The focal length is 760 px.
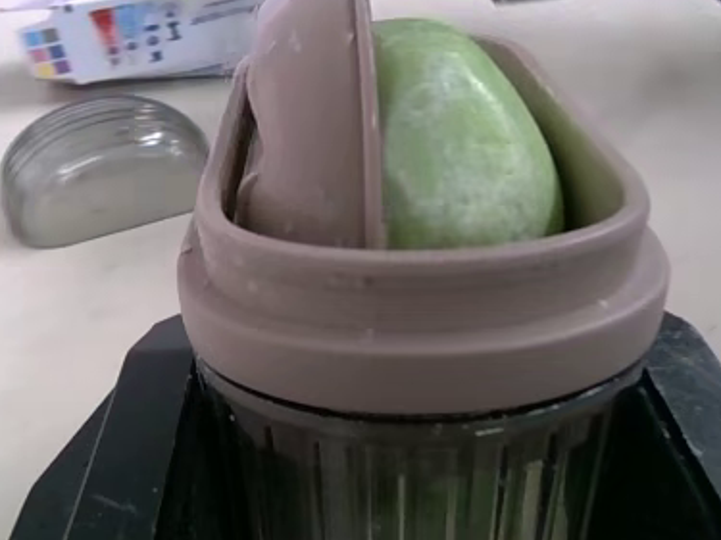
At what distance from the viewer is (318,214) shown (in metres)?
0.063

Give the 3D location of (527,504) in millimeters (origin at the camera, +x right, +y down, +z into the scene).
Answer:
(14, 20, 65)

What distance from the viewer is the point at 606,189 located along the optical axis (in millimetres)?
68

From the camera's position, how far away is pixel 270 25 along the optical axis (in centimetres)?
6.9

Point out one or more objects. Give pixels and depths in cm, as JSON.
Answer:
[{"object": "soap case", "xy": [420, 523], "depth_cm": 6.3}]

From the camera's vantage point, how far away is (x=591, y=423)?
0.210 feet

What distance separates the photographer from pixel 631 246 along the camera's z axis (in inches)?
2.44

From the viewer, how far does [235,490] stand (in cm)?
7.2

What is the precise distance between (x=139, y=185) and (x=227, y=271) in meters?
0.187

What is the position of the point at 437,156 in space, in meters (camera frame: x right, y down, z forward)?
(0.007, -0.010, 0.064)

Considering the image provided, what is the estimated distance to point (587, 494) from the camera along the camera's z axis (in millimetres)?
69

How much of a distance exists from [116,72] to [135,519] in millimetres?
301

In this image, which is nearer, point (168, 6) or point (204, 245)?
point (204, 245)

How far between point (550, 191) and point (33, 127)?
0.699ft

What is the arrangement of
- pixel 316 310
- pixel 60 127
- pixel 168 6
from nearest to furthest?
pixel 316 310 < pixel 60 127 < pixel 168 6

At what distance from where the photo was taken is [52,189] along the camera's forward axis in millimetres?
226

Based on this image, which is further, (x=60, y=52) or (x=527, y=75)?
(x=60, y=52)
